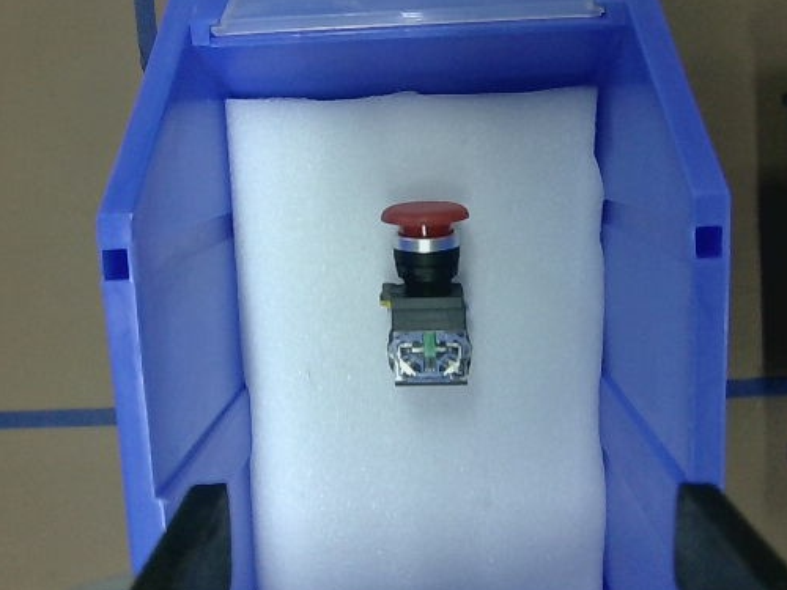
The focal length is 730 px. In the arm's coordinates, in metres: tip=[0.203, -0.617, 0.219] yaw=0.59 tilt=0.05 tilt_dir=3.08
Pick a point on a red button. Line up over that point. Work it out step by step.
Red button: at (425, 296)
Going straight down, the gripper lands at: (447, 338)
Gap right in the image ~ -0.009 m
Gap up in the image ~ 0.018 m
Image right, in the arm's axes = (cos(yaw), sin(yaw)) = (cos(0.59), sin(0.59)) = (0.831, 0.556)
Image up, in the arm's axes = (-sin(yaw), cos(yaw)) = (-0.556, 0.831)
Move = gap right * image right + gap up * image up = -0.009 * (0.831, 0.556) + 0.018 * (-0.556, 0.831) = (-0.017, 0.010) m
New position = tip + move = (0.203, -0.617) + (-0.017, 0.010) = (0.186, -0.607) m
Length of the move = sqrt((-0.017)**2 + 0.010**2) = 0.01972 m
Already lined up (within 0.02 m)? 0.01972 < 0.02, so yes
